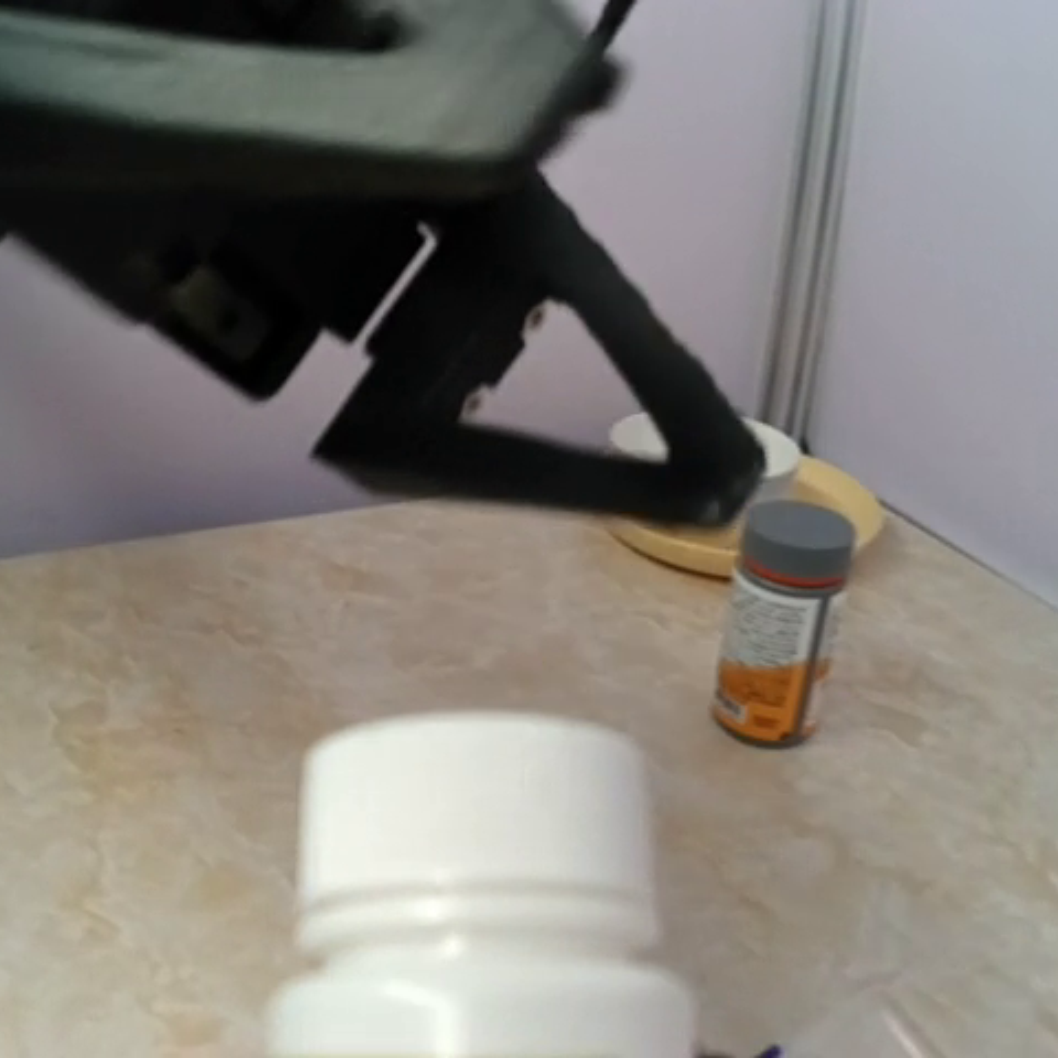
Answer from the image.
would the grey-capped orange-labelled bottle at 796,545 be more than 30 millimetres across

yes

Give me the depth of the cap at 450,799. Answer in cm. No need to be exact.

It's 8 centimetres away.

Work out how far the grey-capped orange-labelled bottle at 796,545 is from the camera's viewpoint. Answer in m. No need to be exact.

Approximately 0.48 metres.

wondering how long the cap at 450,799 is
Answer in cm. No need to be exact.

Somewhere around 3 centimetres.

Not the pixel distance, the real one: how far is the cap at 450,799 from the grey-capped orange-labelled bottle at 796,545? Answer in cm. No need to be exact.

I'd say 43 centimetres.

